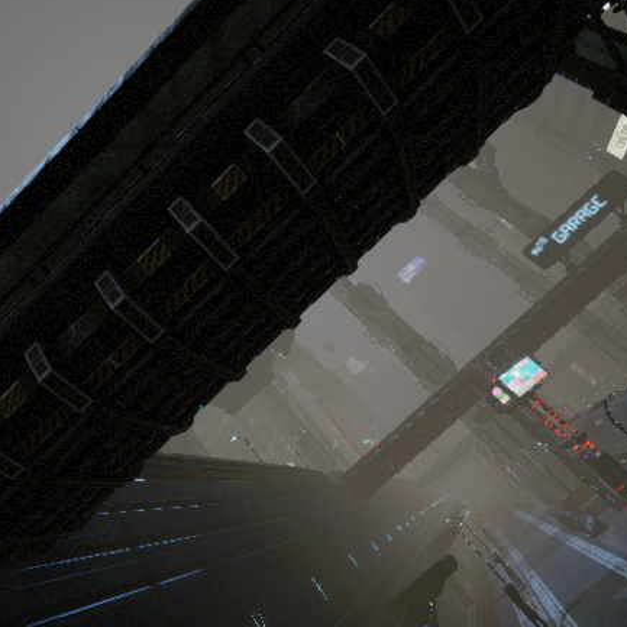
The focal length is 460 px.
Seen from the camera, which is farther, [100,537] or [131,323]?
[100,537]

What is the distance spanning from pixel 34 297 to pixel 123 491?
6.93 meters

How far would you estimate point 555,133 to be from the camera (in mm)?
59901

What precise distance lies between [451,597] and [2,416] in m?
37.6

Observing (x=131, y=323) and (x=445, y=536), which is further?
(x=445, y=536)

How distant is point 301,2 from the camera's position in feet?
20.8

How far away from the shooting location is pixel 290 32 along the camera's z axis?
235 inches

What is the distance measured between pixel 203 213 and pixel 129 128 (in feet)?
4.59

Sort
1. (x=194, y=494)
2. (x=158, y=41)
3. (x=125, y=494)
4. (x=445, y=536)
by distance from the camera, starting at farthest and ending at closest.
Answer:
(x=445, y=536) → (x=194, y=494) → (x=125, y=494) → (x=158, y=41)

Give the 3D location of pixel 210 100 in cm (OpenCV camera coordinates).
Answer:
(-140, -282, 634)

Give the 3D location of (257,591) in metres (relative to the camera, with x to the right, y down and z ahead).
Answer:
(-1.66, 8.09, 12.77)

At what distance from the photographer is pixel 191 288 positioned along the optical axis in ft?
19.2

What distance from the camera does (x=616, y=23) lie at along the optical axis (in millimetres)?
61372

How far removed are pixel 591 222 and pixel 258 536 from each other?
29080 millimetres

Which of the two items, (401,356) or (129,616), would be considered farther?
(401,356)

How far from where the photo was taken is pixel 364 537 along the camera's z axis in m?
27.0

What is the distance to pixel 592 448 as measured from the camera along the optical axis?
73.4ft

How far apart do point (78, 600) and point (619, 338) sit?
55.4 metres

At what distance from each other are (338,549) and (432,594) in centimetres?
452

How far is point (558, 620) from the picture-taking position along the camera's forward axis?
20726mm

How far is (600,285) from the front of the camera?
108 ft

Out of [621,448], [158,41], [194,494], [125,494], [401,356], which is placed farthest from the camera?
[401,356]

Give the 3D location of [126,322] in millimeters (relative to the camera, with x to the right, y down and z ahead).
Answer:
(-2356, 119, 5645)
